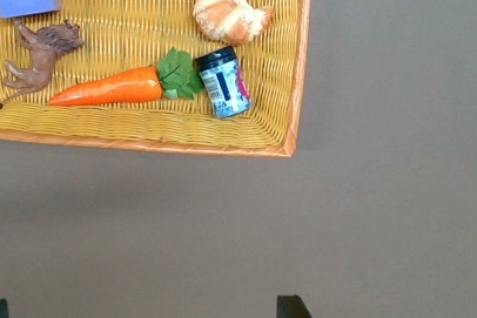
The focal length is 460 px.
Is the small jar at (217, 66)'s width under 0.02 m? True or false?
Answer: false
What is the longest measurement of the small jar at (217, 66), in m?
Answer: 0.077
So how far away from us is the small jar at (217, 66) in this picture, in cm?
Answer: 52.8
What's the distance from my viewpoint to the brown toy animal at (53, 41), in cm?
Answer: 53.8
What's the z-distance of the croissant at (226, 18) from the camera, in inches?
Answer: 20.3
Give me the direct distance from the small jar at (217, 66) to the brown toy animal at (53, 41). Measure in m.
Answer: 0.196
